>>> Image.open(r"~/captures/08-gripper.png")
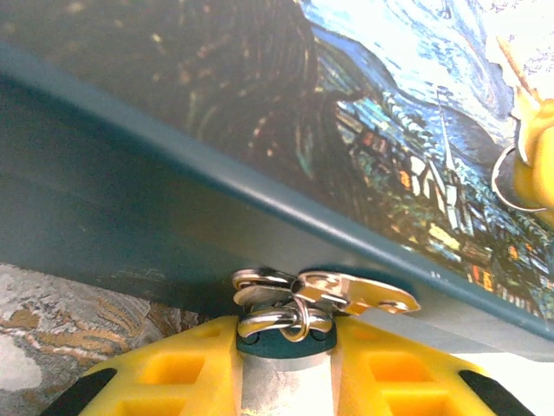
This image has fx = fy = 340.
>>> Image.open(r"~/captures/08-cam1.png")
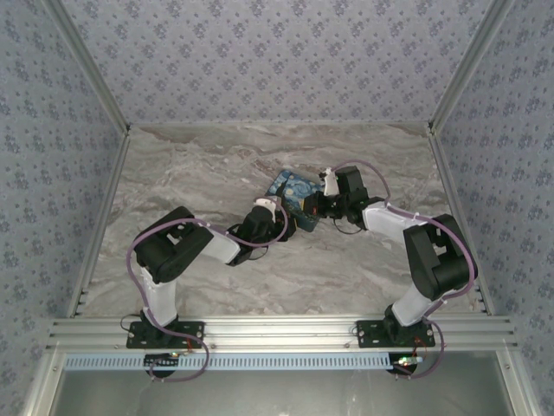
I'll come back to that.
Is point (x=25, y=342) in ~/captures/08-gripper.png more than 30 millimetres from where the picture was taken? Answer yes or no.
Yes
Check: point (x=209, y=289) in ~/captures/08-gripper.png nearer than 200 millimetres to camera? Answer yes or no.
Yes
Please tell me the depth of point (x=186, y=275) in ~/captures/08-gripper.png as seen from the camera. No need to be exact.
Close to 68 millimetres.
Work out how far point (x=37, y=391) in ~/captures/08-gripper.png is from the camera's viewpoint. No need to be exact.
75 millimetres, roughly.
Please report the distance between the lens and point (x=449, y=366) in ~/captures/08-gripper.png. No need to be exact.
Close to 64 millimetres.
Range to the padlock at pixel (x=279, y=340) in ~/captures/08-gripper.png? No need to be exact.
The camera is 81 millimetres from the padlock at pixel (x=279, y=340) in ~/captures/08-gripper.png.
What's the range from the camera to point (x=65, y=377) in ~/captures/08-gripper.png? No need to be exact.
Depth: 78 millimetres.
